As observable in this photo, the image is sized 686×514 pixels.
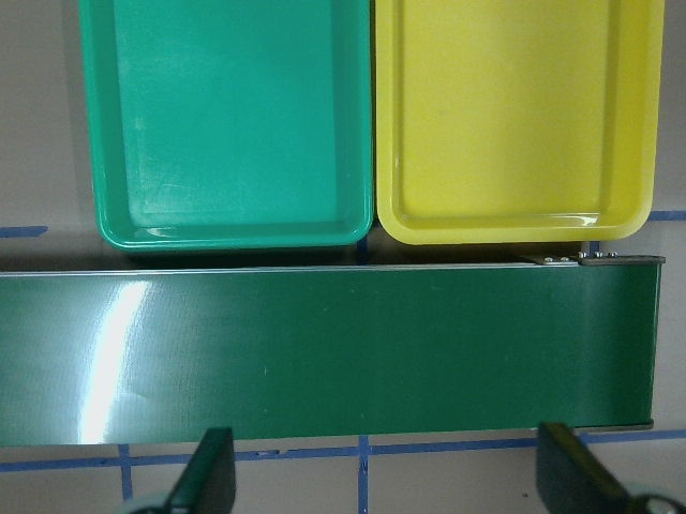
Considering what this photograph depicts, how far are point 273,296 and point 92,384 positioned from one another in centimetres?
17.3

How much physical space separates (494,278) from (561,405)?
134mm

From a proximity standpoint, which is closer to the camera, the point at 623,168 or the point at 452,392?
the point at 452,392

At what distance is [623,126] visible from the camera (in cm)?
47.7

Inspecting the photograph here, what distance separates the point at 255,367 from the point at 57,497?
0.281 metres

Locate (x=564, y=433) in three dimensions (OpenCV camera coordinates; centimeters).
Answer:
(5.9, 4.8, 13.5)

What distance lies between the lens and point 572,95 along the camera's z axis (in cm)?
47.9

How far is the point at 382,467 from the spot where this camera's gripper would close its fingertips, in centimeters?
40.0

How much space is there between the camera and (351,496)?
20.75 inches

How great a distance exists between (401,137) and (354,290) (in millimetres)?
158

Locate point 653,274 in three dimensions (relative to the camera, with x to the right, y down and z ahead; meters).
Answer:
(0.269, 0.015, 0.434)

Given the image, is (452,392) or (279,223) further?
(279,223)

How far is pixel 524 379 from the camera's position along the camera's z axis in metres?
0.443

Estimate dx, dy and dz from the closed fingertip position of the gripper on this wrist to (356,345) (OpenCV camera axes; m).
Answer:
(-0.002, 0.019, 0.270)

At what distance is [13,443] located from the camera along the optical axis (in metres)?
0.426

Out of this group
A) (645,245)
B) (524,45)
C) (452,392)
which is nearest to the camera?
(452,392)

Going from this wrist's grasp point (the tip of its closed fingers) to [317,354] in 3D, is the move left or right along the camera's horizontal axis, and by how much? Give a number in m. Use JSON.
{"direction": "left", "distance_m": 0.035}

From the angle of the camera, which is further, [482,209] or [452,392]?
[482,209]

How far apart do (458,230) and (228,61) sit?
26.2 centimetres

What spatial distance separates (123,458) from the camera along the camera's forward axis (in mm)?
508

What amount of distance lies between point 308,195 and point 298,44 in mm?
138

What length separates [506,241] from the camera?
46.5cm

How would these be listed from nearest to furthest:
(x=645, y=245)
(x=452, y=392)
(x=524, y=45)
(x=452, y=392), (x=524, y=45), (x=645, y=245)

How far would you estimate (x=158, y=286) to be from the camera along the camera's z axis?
41.5cm

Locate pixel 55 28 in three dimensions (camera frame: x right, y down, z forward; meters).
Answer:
(-0.262, -0.207, 0.447)

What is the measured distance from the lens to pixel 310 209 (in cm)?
48.1

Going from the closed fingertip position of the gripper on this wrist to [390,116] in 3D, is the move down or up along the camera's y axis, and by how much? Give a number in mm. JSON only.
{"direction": "up", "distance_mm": 183}
